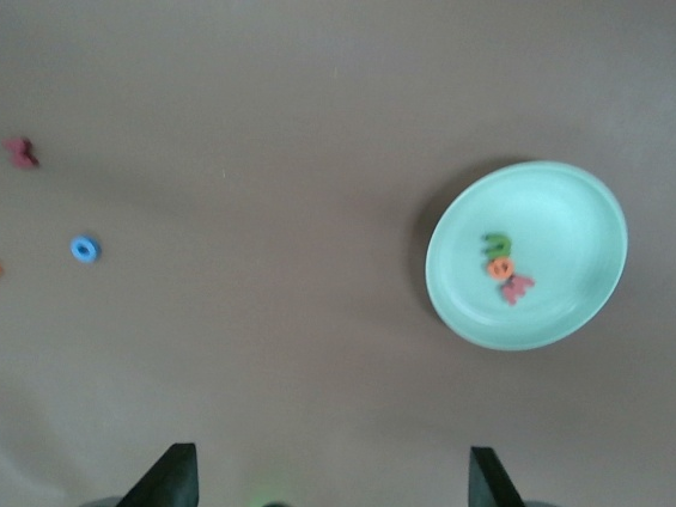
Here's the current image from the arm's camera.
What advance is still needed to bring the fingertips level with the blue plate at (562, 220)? 30.6 cm
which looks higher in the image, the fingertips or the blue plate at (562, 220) The blue plate at (562, 220)
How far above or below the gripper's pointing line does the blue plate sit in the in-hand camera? Up 9.3 cm
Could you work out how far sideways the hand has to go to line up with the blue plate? Right 20.8 cm
